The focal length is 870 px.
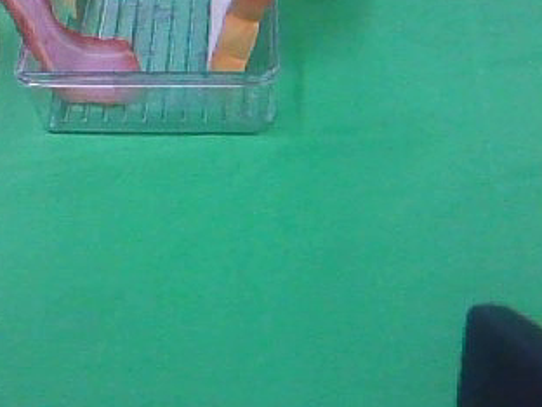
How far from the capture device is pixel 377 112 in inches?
18.49

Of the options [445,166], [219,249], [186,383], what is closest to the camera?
[186,383]

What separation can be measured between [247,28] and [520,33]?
16.0 centimetres

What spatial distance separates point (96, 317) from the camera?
0.392 metres

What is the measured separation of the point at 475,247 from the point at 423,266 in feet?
0.089

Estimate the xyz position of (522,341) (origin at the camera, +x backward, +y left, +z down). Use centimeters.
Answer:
(-11.0, -3.0, 1.6)

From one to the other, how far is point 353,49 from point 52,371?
0.246 meters

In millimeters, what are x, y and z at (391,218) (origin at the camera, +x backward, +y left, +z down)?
(-429, -57, 7)

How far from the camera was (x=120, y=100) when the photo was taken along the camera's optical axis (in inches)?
17.30

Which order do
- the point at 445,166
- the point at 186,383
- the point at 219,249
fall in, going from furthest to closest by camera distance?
the point at 445,166
the point at 219,249
the point at 186,383

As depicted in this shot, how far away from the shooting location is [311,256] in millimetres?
415

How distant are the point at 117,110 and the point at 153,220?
0.064 metres

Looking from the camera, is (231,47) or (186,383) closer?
(186,383)

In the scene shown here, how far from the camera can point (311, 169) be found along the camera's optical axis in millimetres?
446

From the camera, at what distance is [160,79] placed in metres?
0.421

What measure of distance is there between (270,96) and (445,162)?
0.094 metres

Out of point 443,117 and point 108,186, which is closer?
point 108,186

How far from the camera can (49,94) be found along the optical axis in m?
0.436

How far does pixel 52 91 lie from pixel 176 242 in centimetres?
10.2

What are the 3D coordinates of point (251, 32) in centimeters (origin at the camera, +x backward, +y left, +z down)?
(-45.8, 1.0, -9.1)

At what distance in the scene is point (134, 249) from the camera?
0.414 metres

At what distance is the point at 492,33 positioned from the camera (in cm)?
50.7

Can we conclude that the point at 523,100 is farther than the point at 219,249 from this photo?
Yes
